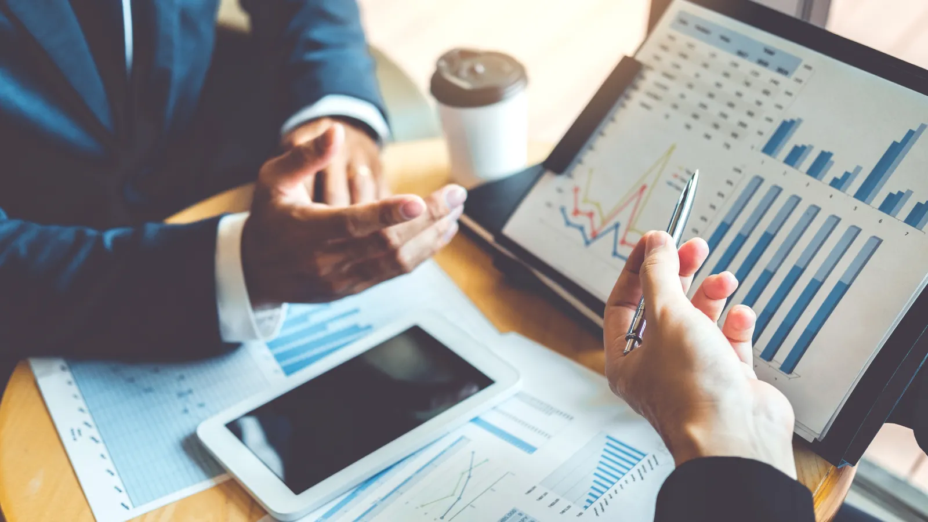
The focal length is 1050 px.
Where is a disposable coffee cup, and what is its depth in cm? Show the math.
Pixel: (482, 113)
Edge pixels: (472, 49), (492, 179)
Apparent span = sqrt((492 - 472)^2 + (179 - 49)^2) = 132 px
Physical span ≈ 11.3 cm
Distance from the camera = focal length * physical span / apparent span = 1050 * 11.3 / 132 = 89.9 cm
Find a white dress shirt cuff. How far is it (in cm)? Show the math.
Pixel: (238, 291)
Edge pixels: (222, 218), (253, 340)
Apparent span = sqrt((253 - 222)^2 + (340 - 218)^2) = 126 px
Physical span ≈ 9.7 cm
Distance from the camera = focal length * physical span / apparent span = 1050 * 9.7 / 126 = 80.8 cm
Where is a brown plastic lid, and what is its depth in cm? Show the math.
Pixel: (476, 78)
Edge pixels: (431, 81), (526, 75)
Apparent span = sqrt((526 - 431)^2 + (81 - 75)^2) = 95 px
Physical span ≈ 8.0 cm
Distance from the camera = focal length * physical span / apparent span = 1050 * 8.0 / 95 = 88.4 cm
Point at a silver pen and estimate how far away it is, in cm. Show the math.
Pixel: (675, 234)
Edge pixels: (626, 353), (698, 169)
Apparent span = sqrt((698 - 626)^2 + (353 - 169)^2) = 198 px
Physical span ≈ 12.8 cm
Distance from the camera = focal length * physical span / apparent span = 1050 * 12.8 / 198 = 67.9 cm
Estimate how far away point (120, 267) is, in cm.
82.0
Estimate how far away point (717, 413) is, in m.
0.595
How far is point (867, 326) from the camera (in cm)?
67.8
